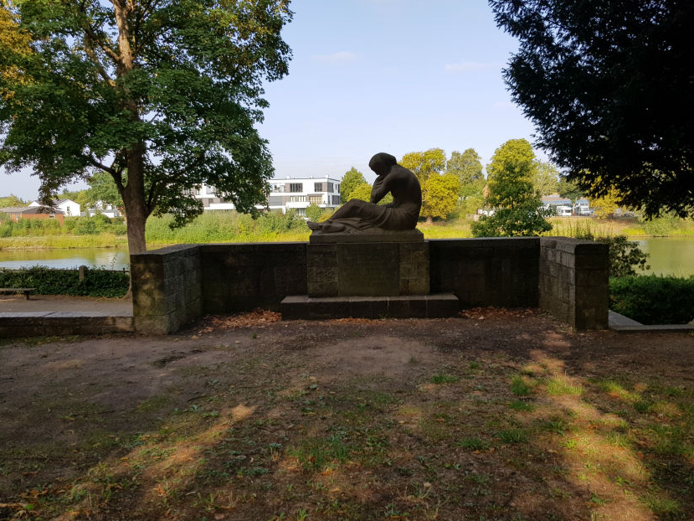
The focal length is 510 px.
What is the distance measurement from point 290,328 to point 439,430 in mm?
3644

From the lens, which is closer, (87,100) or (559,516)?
(559,516)

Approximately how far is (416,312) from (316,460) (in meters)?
4.55

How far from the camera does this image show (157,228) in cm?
3003

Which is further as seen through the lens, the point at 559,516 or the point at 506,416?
the point at 506,416

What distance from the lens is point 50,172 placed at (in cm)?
1282

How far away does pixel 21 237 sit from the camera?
120 feet

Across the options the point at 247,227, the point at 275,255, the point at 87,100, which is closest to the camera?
the point at 275,255

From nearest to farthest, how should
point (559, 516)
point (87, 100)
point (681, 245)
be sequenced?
1. point (559, 516)
2. point (87, 100)
3. point (681, 245)

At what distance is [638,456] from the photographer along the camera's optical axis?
116 inches

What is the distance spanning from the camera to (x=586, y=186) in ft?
30.5

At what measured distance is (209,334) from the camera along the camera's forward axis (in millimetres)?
6613

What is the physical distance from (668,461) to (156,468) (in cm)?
286

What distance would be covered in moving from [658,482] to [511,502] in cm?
82

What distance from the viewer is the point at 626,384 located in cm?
421

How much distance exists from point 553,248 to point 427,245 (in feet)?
5.68

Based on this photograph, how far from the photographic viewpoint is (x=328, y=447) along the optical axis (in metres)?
3.07

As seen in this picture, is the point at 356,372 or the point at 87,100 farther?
the point at 87,100

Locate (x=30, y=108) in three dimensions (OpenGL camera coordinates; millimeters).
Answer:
(-7299, 3500, -11609)

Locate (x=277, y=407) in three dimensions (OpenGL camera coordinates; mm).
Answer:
(-518, -1092, -3789)

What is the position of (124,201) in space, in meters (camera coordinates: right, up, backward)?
(-6.51, 1.72, -14.77)

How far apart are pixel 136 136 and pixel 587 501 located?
41.5 feet

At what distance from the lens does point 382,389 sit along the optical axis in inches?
164
